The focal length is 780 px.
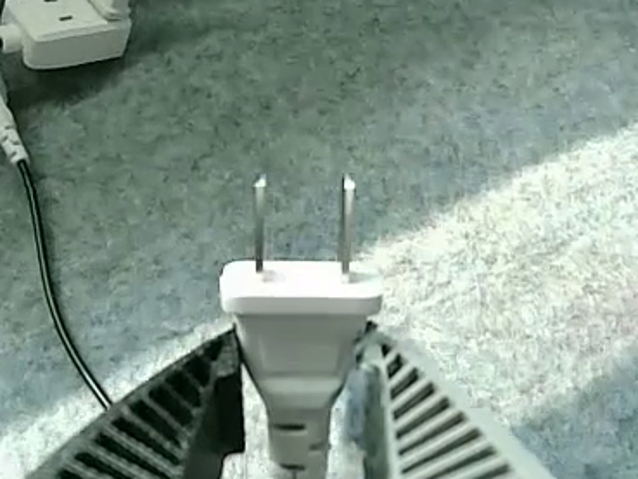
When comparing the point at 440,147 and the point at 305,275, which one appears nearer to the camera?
the point at 305,275

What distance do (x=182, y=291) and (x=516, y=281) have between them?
0.445ft

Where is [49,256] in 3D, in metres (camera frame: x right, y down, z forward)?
(-0.106, 0.007, 0.305)

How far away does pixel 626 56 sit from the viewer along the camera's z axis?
0.39 m

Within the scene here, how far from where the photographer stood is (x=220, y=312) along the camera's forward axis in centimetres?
30.1

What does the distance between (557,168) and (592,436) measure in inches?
4.73

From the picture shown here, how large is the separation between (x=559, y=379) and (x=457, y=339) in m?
0.04

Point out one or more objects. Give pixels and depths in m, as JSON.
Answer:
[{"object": "white plug", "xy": [298, 329], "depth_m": 0.119}, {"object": "outlet socket", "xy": [64, 26], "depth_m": 0.323}]

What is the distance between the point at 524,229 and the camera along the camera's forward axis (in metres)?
0.34

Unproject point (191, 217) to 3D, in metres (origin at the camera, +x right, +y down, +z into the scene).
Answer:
(-0.053, -0.009, 0.320)

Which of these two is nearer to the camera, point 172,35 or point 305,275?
point 305,275

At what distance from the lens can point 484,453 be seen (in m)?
0.09

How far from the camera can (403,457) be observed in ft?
0.31

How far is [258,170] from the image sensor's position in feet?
1.10

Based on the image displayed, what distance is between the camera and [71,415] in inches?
10.85

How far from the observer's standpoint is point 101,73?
0.35 m

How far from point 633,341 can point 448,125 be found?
121 mm
